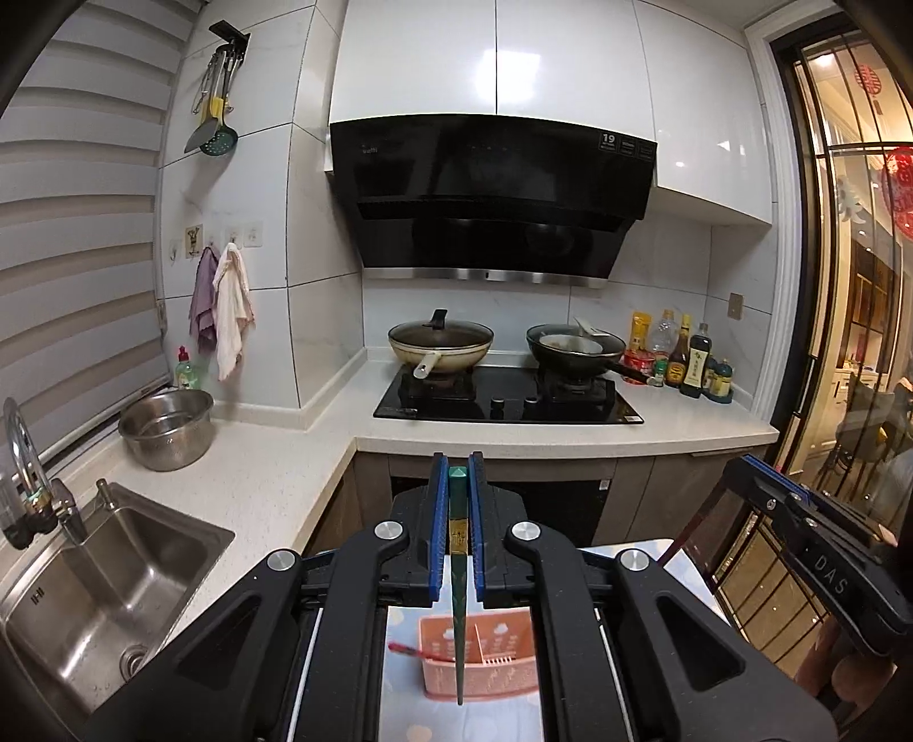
The lidded wok narrower than 30 cm?
Answer:
Yes.
The pink slotted utensil basket located at (502,668) needs to end up where the red chopstick located at (414,650) is; how far left/right, up/down and forward/back should it go by the camera's axes?
Answer:
8.2 cm left, 4.2 cm up, 1.3 cm back.
To get to the lidded wok, which way along the depth axis does the pink slotted utensil basket located at (502,668) move, closer to the camera or farther from it?
Answer:
Farther.
